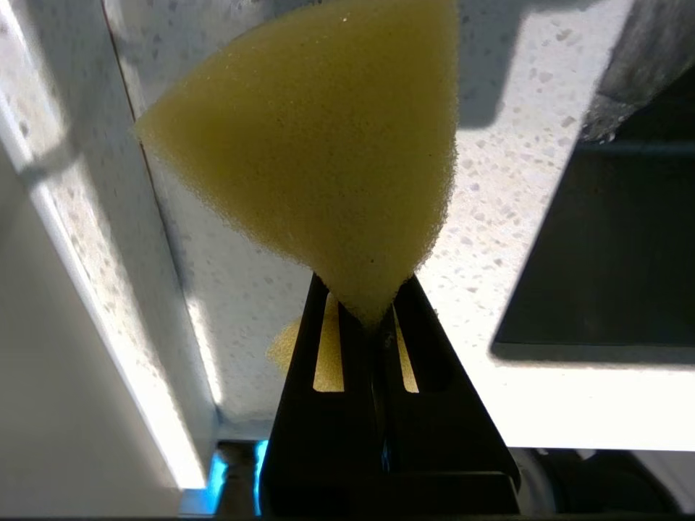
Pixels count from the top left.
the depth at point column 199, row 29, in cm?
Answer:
Roughly 14.1 centimetres.
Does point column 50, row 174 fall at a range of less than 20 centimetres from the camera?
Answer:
Yes.
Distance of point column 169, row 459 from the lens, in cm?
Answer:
Roughly 24.7 centimetres.
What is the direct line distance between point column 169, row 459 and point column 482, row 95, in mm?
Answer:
Roughly 232 millimetres.
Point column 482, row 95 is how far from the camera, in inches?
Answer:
Roughly 6.1 inches.
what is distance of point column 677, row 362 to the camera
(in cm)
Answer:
Roughly 27.1 centimetres.
